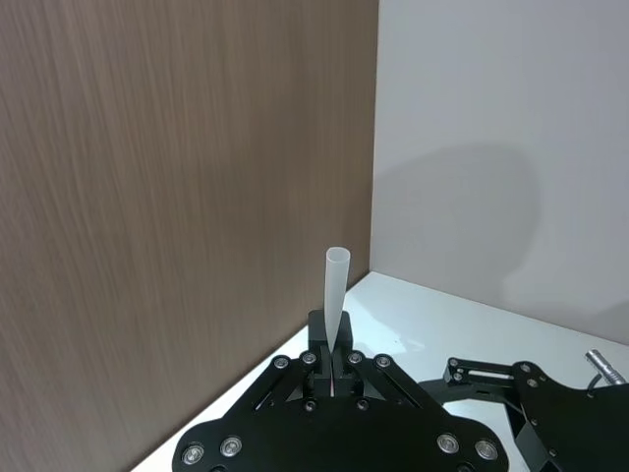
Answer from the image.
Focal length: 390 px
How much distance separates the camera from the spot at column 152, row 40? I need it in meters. 0.312 meters
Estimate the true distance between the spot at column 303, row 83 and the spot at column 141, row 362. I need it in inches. 14.2 inches
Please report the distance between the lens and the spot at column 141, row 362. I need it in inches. 14.6 inches
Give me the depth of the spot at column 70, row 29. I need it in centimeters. 26.3 centimeters
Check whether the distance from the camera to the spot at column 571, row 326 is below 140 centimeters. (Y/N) Y
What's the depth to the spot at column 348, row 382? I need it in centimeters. 15.2 centimeters
